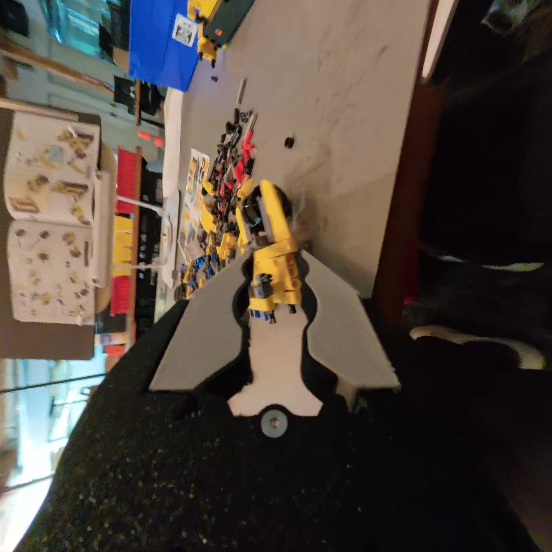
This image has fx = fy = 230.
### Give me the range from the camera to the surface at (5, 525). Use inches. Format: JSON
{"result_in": 163.2}

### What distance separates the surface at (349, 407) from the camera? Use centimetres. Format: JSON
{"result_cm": 6.5}

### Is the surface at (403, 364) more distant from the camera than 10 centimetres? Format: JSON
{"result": false}

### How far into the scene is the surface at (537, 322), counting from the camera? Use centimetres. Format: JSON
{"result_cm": 45.0}

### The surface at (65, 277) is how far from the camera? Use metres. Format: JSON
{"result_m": 0.426}

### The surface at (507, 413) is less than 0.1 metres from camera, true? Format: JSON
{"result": false}

